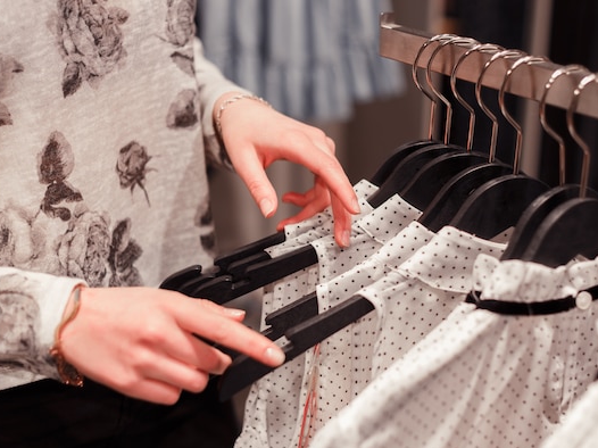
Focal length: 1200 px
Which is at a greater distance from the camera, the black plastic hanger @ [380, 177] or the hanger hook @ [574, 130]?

the black plastic hanger

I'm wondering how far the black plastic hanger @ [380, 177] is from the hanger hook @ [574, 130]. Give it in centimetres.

20.2 centimetres

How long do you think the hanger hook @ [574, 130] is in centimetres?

8.6 centimetres

